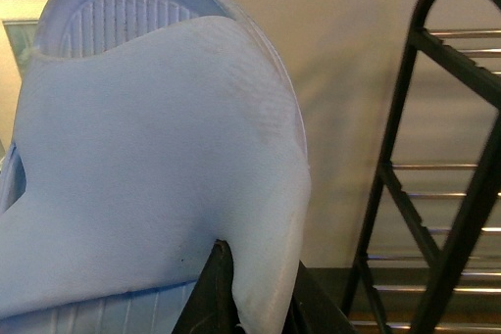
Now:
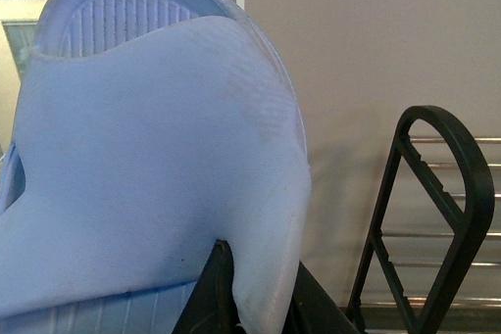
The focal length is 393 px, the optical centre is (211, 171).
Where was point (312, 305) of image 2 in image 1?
on the gripper
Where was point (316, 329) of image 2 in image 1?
on the gripper
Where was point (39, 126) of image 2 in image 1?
[40, 121]
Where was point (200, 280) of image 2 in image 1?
on the gripper
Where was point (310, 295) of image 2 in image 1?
on the gripper
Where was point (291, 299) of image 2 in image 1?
on the gripper
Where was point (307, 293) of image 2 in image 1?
on the gripper
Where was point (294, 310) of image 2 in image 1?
on the gripper
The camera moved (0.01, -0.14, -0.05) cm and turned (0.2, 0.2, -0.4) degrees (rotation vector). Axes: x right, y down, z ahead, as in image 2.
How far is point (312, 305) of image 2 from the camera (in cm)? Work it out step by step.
In image 1: it moves with the camera, so can't triangulate
Depth ≈ 6.9 cm
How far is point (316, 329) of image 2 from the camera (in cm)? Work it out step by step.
In image 1: it moves with the camera, so can't triangulate
Depth ≈ 6.5 cm
